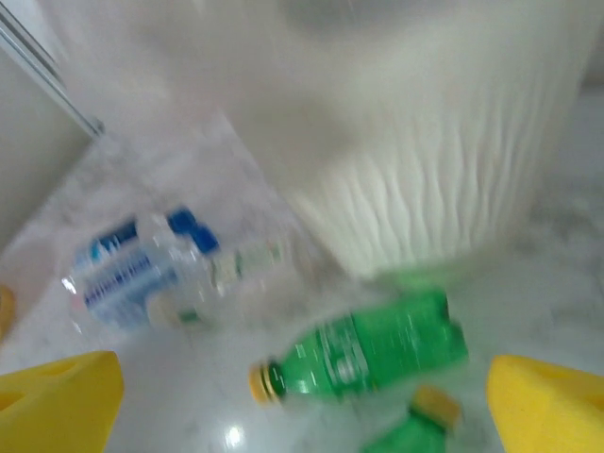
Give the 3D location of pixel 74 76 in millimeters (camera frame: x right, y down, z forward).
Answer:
(-84, -56, 136)

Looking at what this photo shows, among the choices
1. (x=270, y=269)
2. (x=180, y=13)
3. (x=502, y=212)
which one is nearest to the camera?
(x=180, y=13)

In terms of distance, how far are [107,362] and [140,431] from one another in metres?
0.31

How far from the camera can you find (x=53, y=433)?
0.07 m

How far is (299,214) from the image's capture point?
276 millimetres

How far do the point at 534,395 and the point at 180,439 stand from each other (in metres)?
0.32

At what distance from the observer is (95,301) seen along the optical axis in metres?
0.37

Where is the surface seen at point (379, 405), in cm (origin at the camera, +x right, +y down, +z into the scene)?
(6.0, 13.4, 28.2)

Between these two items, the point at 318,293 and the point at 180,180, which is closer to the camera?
the point at 318,293

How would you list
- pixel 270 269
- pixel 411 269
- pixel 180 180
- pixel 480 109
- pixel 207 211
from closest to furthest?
pixel 480 109 → pixel 411 269 → pixel 270 269 → pixel 207 211 → pixel 180 180

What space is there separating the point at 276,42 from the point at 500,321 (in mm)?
266

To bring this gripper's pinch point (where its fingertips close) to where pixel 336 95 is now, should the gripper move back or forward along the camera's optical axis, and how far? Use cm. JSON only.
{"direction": "forward", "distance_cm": 5.6}

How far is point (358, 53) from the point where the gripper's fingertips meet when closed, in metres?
0.11

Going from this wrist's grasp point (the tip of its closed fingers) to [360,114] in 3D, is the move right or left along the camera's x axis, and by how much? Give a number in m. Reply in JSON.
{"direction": "right", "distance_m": 0.024}

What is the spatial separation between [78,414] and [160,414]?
30.2 centimetres

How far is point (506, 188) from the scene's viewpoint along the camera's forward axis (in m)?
0.22

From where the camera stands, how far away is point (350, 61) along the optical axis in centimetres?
13.4

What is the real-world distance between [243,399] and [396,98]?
10.92 inches

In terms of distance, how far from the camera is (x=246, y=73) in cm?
13.3

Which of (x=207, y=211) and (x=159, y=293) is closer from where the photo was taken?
(x=159, y=293)

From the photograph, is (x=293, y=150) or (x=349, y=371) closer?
(x=293, y=150)

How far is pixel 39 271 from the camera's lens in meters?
0.52

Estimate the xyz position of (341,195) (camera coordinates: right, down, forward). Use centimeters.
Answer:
(2.3, -2.0, 22.0)

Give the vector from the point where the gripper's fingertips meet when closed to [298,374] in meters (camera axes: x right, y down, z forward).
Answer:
(-0.003, 0.067, 0.171)

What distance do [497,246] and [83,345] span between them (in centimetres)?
43.5

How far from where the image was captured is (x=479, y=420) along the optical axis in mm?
256

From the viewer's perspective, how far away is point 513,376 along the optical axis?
0.272ft
